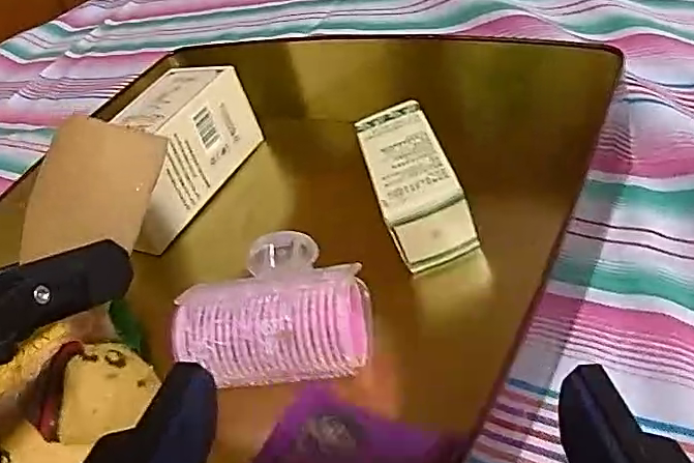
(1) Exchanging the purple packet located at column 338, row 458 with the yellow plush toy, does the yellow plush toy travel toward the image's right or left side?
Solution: right
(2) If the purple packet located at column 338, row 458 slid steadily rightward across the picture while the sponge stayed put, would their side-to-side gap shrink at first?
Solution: no
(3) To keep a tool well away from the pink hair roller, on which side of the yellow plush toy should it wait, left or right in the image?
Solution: left
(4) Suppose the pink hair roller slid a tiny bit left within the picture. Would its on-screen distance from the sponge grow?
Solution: no
